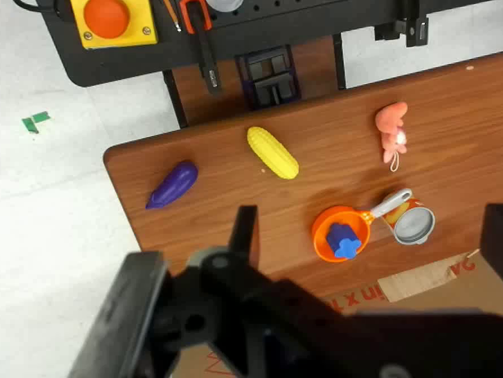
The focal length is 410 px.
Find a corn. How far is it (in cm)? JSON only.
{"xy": [266, 146], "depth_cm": 50.9}
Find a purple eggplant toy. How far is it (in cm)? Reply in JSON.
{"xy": [176, 184], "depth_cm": 52.9}
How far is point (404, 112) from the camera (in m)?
0.538
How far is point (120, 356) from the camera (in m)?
0.081
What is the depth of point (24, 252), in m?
1.315
